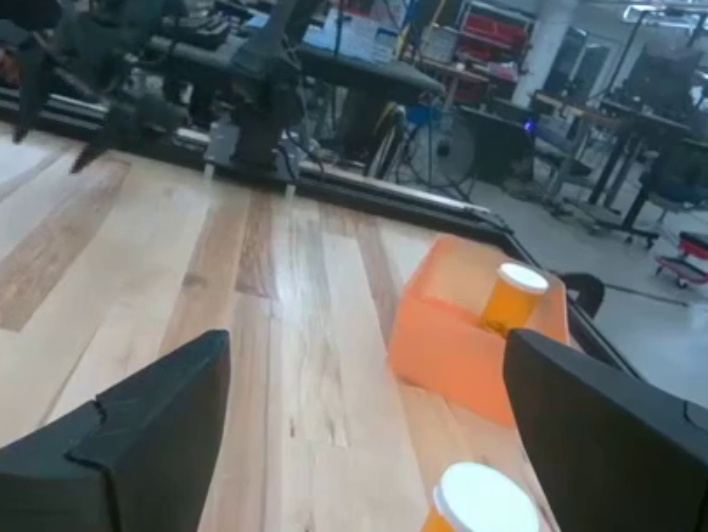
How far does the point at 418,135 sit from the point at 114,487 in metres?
3.75

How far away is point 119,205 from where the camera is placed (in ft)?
1.85

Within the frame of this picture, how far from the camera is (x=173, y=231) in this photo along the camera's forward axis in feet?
1.80

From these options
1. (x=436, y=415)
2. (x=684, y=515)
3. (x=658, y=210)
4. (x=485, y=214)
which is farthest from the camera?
(x=658, y=210)

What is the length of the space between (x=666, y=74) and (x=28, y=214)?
198.41 inches

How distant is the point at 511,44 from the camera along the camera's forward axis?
4.33 metres

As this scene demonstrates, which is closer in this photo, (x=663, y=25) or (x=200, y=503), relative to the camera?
(x=200, y=503)

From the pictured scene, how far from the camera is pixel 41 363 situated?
334 millimetres

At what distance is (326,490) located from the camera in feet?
1.06

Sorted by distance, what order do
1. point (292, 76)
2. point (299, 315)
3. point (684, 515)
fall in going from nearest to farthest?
point (684, 515) → point (299, 315) → point (292, 76)

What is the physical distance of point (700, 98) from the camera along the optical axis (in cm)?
457.3

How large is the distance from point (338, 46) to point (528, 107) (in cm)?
348.6

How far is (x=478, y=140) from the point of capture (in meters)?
4.14

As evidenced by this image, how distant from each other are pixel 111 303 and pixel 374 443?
216 mm

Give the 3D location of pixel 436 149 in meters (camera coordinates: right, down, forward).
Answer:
(0.551, -0.795, 3.906)

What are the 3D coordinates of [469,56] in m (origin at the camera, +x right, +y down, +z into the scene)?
(0.867, -1.589, 4.336)

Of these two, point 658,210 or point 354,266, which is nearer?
point 354,266

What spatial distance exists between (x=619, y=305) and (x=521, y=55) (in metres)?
1.98

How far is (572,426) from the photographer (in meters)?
0.09

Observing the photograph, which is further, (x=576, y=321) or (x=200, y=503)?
(x=576, y=321)

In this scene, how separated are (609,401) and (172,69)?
4.010ft

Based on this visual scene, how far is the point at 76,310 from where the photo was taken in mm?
389

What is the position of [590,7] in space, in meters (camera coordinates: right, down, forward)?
(1.758, -1.934, 4.314)
